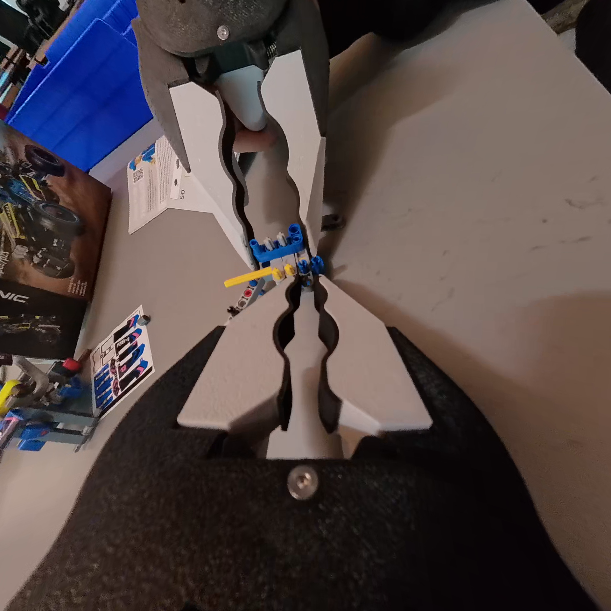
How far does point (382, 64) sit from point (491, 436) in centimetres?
26.7

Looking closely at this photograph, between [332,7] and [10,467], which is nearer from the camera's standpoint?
[332,7]

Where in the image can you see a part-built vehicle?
(43, 413)

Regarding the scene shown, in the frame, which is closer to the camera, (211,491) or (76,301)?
(211,491)

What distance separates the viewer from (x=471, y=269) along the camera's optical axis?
0.427 ft

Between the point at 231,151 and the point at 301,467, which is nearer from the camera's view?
the point at 301,467

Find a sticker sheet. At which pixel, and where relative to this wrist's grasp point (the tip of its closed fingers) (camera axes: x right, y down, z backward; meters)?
(122,360), offset (-0.173, 0.066, -0.089)

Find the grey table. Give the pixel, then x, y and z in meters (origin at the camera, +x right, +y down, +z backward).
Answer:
(463, 198), at (0.088, -0.060, -0.143)

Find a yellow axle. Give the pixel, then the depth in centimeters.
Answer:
[244,278], 16.1 centimeters

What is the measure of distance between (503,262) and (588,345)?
0.046m

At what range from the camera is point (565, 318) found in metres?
0.108

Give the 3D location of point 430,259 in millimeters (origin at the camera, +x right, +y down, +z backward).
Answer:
(69, -26, -141)

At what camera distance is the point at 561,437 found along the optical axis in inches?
3.85

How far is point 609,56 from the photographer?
0.458 ft

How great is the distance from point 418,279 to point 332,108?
0.175 m

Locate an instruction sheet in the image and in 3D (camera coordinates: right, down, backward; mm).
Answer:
[152,188], at (-189, -144, -316)

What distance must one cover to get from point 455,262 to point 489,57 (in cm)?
14.2

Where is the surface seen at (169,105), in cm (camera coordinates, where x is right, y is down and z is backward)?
(-7.1, -10.4, -13.4)

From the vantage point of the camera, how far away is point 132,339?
24.6 centimetres

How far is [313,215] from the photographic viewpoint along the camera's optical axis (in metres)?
0.147

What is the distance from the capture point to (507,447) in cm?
10.4

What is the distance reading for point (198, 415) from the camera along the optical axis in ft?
0.216
